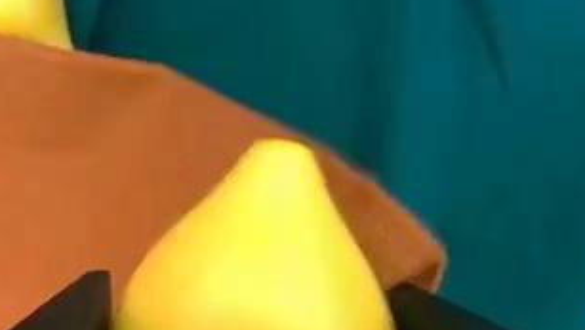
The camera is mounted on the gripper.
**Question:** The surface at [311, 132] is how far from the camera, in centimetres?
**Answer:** 21.0 centimetres.

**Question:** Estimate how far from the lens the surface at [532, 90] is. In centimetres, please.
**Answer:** 21.5 centimetres.

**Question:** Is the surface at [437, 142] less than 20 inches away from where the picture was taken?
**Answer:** Yes.

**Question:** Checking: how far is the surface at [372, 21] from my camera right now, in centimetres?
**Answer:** 20.9 centimetres.

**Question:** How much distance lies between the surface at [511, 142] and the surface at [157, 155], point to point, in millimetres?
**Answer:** 114 millimetres.

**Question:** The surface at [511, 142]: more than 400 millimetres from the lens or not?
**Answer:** No.

